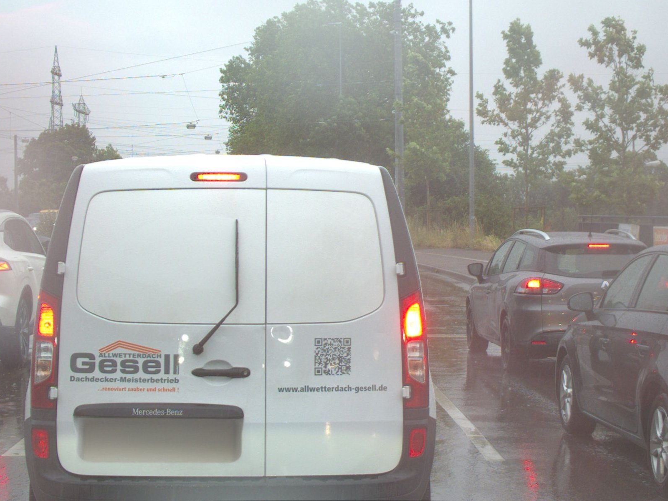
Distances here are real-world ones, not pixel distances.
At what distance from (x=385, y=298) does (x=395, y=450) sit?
0.61 meters

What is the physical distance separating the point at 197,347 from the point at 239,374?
20 centimetres

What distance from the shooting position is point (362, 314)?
582 cm

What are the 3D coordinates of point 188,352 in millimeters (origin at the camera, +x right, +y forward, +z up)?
(-588, 5757, -410)

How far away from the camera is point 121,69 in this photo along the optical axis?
5716 mm

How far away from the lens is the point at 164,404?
226 inches

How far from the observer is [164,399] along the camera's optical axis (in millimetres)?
5755

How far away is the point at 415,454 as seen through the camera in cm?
574

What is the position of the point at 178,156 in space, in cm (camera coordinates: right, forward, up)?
(-63, 578, 38)

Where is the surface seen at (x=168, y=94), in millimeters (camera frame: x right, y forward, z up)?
(-673, 5796, 630)

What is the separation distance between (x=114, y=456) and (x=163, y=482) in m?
0.22

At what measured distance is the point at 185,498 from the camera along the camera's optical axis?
5685 mm

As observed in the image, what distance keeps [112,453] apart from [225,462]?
0.45 m

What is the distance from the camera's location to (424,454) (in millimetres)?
5790

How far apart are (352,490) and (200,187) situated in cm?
136

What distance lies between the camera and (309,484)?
5.75 metres

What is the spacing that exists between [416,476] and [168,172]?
159cm

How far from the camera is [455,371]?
5.81m
